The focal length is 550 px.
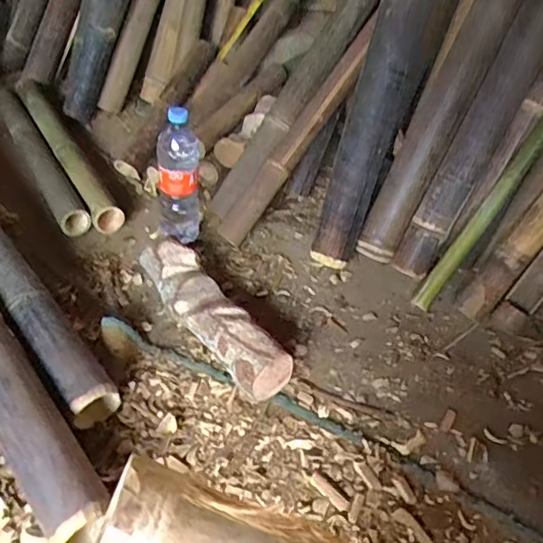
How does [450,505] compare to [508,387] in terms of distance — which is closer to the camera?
[450,505]

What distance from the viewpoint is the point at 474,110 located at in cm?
80.7

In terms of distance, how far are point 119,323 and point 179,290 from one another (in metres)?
0.094

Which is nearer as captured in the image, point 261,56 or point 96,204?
point 96,204

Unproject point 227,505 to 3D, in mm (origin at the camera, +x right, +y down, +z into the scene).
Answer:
(-22, 118, 280)

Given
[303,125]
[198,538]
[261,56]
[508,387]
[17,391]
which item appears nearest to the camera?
[198,538]

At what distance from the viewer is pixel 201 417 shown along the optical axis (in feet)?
2.316

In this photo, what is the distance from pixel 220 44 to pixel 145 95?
0.711ft

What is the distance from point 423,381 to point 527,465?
0.525 feet

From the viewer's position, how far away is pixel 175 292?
792 millimetres

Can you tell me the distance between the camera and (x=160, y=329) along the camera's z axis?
819mm

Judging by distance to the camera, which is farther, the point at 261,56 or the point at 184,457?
the point at 261,56

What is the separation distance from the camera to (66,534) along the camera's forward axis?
21.21 inches

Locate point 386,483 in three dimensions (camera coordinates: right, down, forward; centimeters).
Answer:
(13.4, 24.8, 64.6)

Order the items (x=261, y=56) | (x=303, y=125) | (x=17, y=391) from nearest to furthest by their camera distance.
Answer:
(x=17, y=391) < (x=303, y=125) < (x=261, y=56)

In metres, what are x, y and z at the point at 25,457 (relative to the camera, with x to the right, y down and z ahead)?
(-0.256, 0.194, 0.583)

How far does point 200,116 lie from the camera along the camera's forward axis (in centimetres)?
116.6

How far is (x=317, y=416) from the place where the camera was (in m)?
0.712

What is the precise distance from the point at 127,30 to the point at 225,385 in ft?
2.954

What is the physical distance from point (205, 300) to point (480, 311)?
40.7 cm

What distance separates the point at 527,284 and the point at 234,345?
444 mm

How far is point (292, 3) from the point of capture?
4.279 feet

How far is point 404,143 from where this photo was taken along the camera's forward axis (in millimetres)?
937
